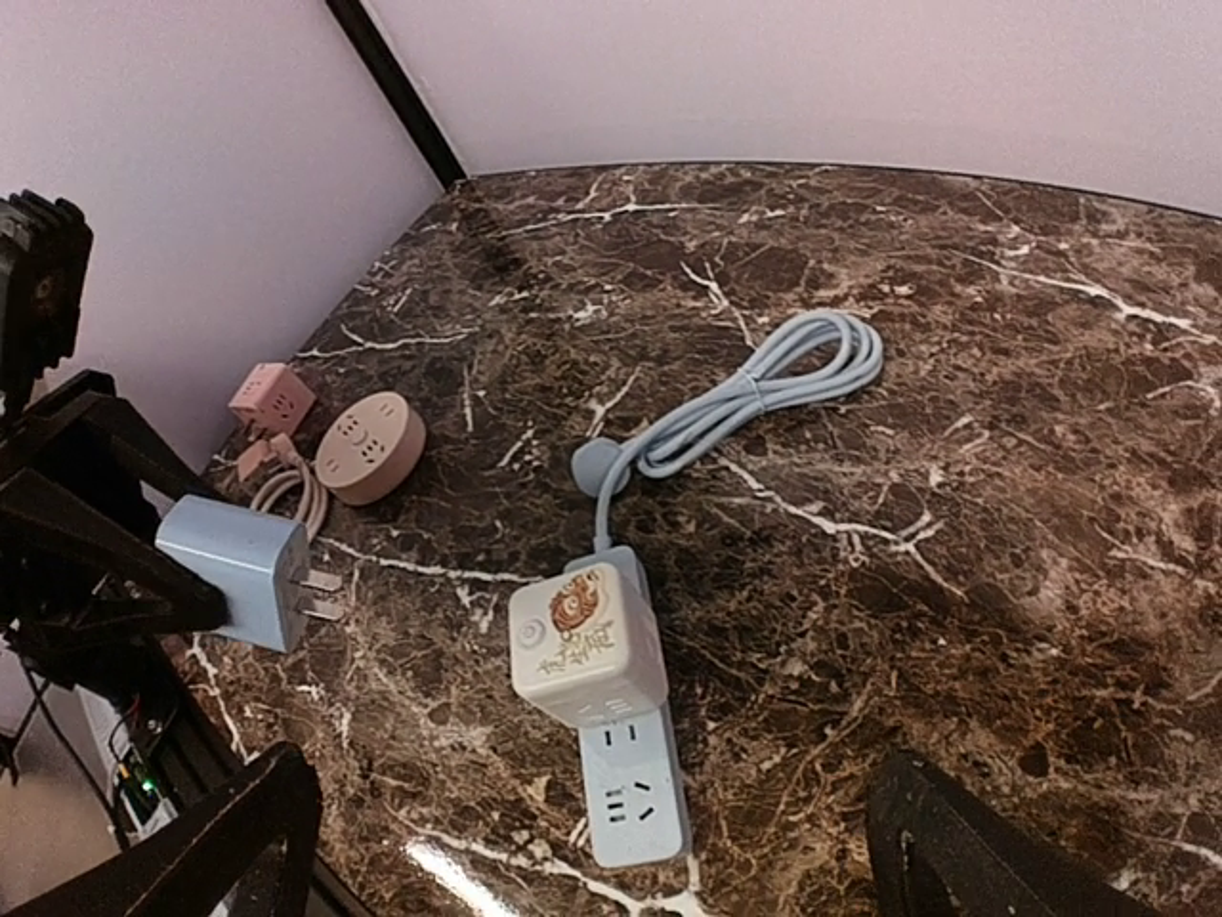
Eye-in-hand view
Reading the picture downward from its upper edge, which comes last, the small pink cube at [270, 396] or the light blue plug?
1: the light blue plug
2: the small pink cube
1
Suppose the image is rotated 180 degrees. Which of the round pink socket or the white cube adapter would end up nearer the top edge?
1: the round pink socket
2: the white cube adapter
2
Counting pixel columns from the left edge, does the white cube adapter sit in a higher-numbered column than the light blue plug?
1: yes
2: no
1
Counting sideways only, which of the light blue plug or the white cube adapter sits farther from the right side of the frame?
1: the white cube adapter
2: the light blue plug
2
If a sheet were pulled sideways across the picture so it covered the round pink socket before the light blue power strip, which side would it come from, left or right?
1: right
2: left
2
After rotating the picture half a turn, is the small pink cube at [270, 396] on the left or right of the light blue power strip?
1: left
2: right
2
